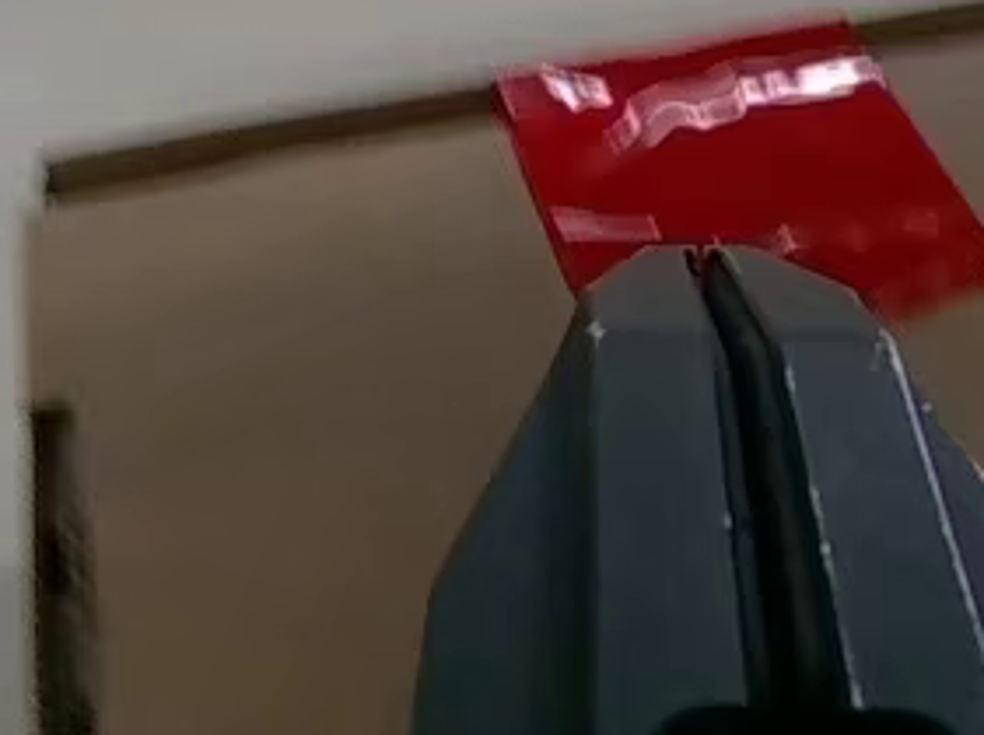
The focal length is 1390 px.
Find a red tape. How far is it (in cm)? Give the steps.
Pixel: (740, 162)
Opposite edges: (545, 222), (935, 159)
Size in pixels = sqrt((935 - 545)^2 + (222 - 159)^2) = 395 px
Actual size ≈ 4.1 cm
Distance from the camera = focal length * actual size / size in pixels = 1390 * 4.1 / 395 = 14.4 cm
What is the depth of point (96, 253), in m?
0.12
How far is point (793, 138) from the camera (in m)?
0.15
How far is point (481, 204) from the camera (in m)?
0.14
